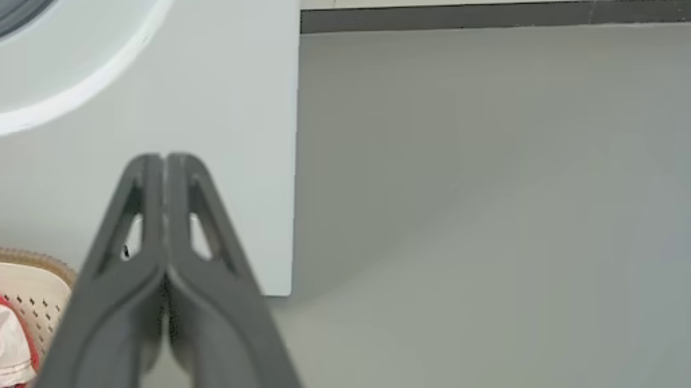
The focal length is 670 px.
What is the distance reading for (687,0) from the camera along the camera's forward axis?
1.188 metres

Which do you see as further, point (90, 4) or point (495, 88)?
point (495, 88)

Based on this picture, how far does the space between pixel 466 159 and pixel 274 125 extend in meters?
0.437

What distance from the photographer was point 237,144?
0.551m

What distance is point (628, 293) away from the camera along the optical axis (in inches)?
30.94

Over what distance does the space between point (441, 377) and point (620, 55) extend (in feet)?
2.228

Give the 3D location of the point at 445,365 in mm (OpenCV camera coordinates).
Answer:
(88, 162, 696)

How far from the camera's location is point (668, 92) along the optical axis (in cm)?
107.1

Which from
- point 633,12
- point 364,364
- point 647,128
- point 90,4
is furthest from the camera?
point 633,12

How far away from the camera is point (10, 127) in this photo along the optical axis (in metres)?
0.519

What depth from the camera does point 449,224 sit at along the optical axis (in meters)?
0.839

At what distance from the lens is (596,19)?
1190 millimetres

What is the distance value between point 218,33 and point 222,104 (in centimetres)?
6.5

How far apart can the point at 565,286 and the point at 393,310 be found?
0.596ft

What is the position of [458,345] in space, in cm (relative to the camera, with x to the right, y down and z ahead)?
(10.3, 14.6, 71.5)

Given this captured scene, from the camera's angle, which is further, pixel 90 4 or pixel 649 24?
pixel 649 24

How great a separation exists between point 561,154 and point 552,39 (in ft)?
0.975

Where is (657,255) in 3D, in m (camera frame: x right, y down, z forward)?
(0.323, 0.062, 0.831)

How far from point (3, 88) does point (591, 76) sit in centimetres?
86.5

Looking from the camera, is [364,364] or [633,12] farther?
[633,12]

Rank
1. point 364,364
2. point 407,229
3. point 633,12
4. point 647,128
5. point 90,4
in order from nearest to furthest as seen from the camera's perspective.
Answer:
point 90,4, point 364,364, point 407,229, point 647,128, point 633,12

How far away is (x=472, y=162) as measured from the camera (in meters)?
0.926

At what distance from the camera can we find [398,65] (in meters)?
1.095
